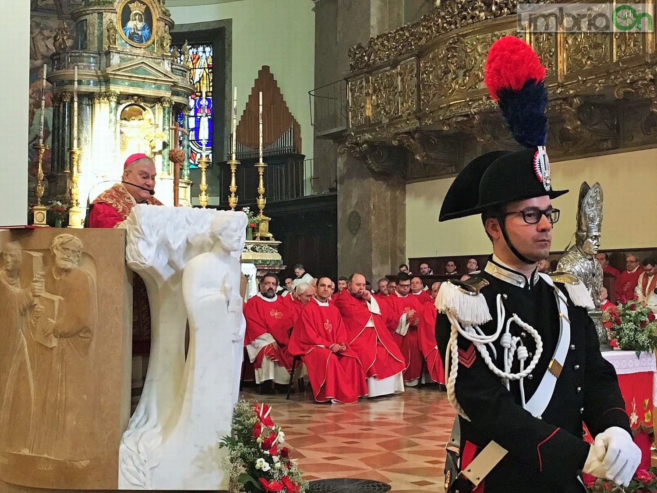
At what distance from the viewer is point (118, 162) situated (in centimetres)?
1792

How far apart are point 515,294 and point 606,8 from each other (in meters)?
10.6

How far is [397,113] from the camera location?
1560cm

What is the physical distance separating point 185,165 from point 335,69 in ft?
16.0

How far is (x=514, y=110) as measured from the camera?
2510mm

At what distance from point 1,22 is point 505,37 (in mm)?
4706

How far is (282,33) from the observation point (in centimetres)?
2319

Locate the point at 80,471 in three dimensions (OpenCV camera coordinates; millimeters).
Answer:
(-1370, 1243, 4602)

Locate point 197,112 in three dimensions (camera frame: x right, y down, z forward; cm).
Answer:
(-386, -394, 2448)

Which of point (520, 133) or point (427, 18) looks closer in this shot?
point (520, 133)

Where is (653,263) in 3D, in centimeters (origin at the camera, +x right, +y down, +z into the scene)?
(478, 25, 1224)

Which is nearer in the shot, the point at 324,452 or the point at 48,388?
the point at 48,388

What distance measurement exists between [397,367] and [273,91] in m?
13.7

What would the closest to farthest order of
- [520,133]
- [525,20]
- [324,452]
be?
[520,133] < [324,452] < [525,20]

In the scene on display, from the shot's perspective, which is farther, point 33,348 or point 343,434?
point 343,434

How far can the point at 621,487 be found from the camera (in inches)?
99.7

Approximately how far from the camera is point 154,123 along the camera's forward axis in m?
18.3

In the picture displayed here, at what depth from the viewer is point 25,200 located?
609cm

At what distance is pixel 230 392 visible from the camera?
187 inches

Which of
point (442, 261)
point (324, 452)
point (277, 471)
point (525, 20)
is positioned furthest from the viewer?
point (442, 261)

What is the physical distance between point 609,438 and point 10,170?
514 cm

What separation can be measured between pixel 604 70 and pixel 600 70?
0.08 m

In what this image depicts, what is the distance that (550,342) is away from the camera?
7.82ft
